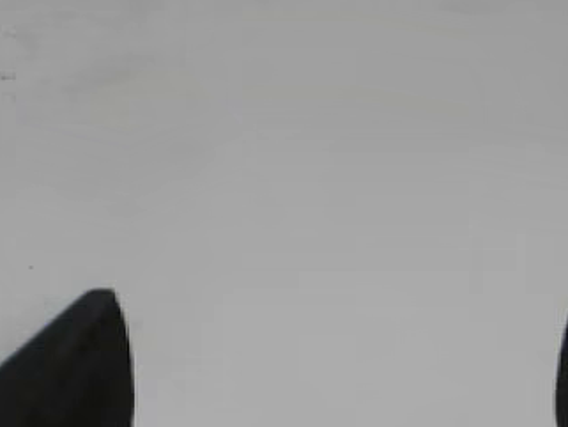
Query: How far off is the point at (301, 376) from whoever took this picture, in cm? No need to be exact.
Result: 36 cm
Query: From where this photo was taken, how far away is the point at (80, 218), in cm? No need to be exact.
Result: 41 cm
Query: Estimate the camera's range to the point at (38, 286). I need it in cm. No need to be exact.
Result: 39 cm
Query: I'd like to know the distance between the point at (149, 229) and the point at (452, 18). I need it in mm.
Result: 201 mm
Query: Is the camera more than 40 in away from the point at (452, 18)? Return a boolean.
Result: False
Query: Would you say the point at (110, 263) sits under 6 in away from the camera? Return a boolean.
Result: False
